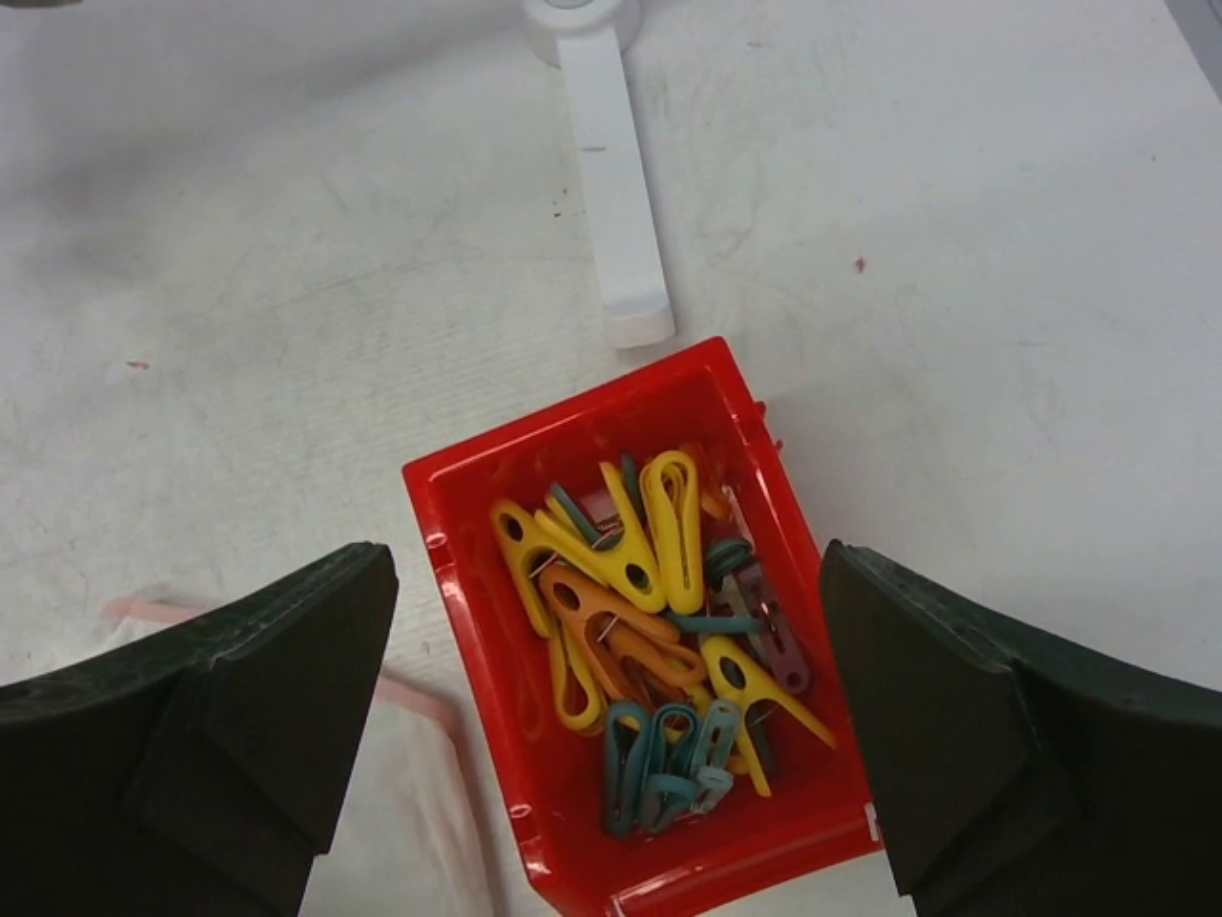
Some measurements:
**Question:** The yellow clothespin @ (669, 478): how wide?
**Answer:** 17 mm

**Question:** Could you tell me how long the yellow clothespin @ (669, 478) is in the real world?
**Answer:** 57 mm

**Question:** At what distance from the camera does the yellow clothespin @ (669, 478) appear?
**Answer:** 273 mm

